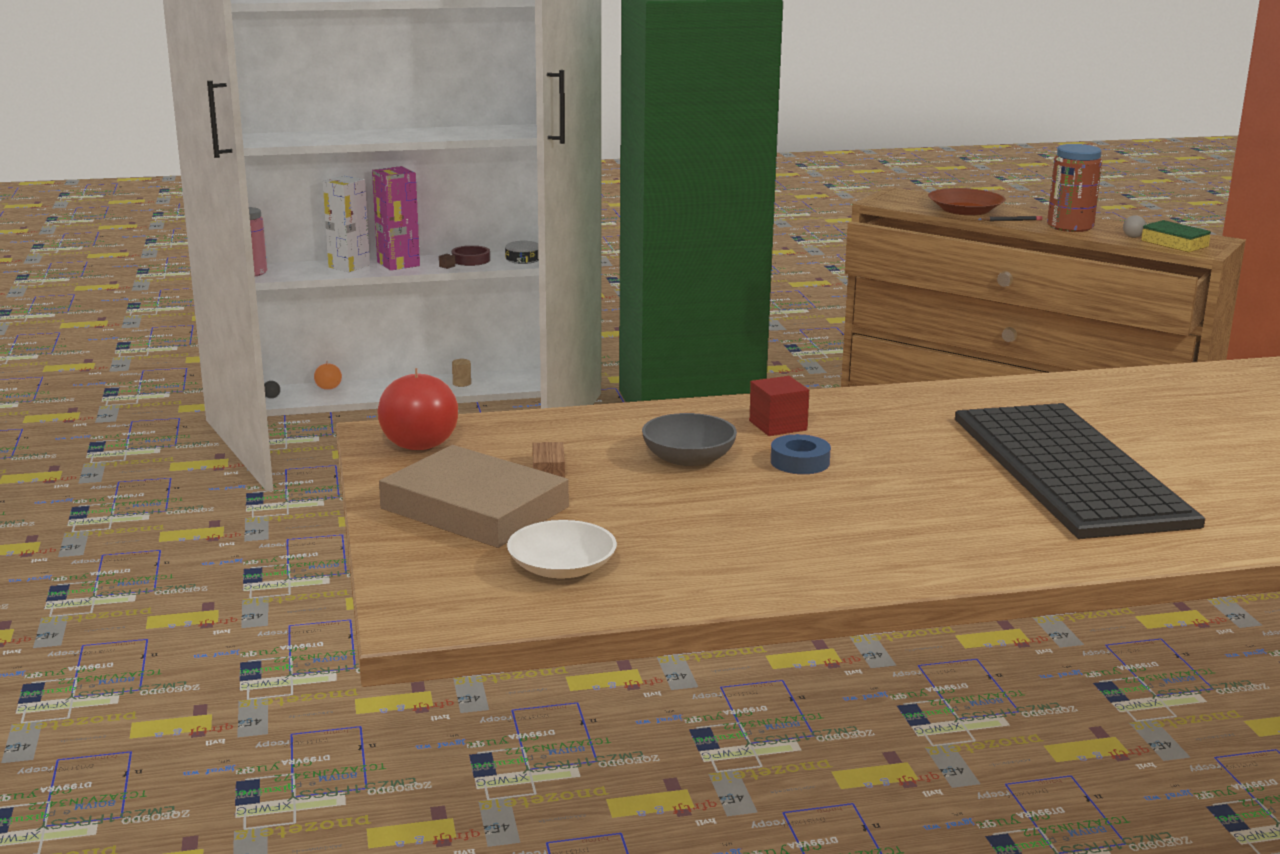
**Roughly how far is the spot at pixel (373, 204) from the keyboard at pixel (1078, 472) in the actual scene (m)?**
2.39

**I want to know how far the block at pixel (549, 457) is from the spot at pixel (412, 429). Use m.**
0.15

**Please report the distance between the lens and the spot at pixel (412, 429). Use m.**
1.59

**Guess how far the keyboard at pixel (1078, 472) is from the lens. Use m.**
1.56

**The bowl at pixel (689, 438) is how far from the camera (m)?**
1.65

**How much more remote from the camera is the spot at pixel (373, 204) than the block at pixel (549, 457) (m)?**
2.05

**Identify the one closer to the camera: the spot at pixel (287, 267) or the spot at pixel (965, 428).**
spot at pixel (965, 428)

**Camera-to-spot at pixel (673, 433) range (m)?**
1.65

